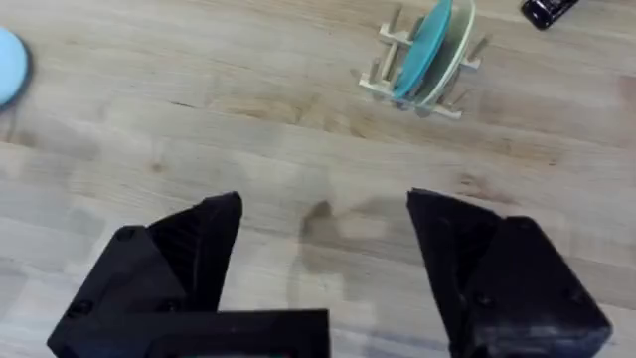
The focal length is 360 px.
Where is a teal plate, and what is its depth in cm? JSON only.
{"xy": [14, 59], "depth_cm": 46.9}
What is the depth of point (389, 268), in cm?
42.4
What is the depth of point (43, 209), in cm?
45.0
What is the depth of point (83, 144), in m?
0.458
